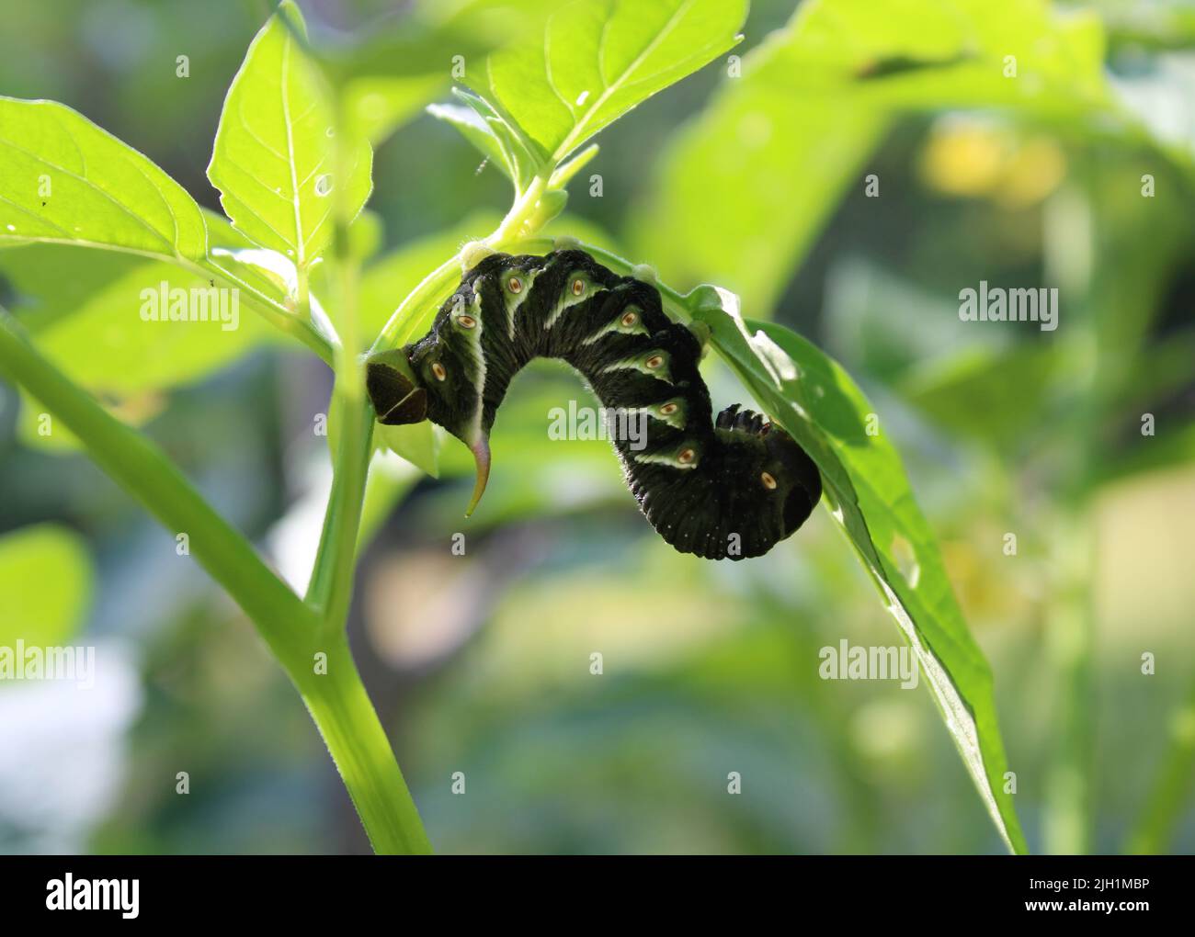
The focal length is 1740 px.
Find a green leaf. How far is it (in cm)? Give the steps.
Location: (876, 530)
Opposite edges: (723, 291), (1024, 850)
Apparent span = √((1024 - 723)² + (850 - 291)²) = 635 px
True span ≈ 7.2 cm
Distance from the camera = focal length × true span / apparent span = 1740 × 7.2 / 635 = 19.7 cm
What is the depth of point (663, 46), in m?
0.195
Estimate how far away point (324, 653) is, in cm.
18.5
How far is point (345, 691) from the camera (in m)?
0.186
